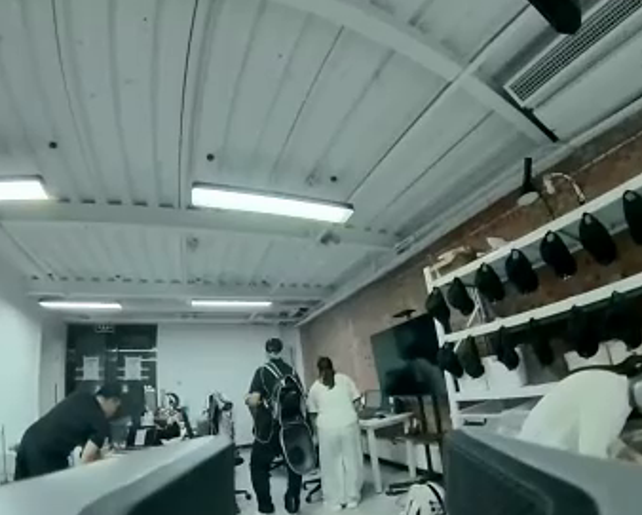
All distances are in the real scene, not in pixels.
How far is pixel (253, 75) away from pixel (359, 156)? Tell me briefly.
~3.3 feet
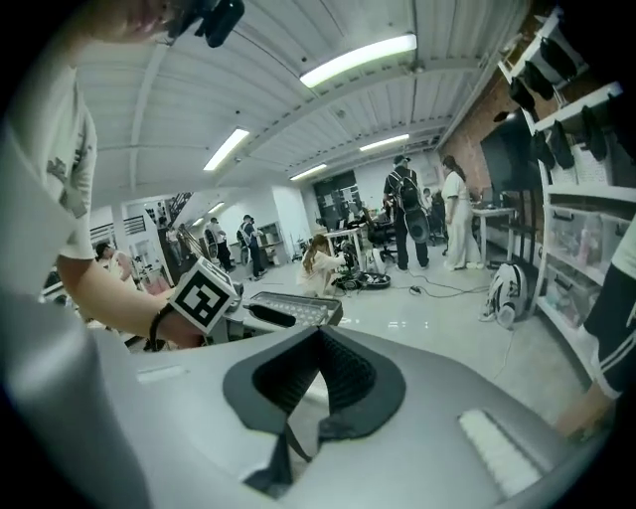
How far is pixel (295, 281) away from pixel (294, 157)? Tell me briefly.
~10.3 feet
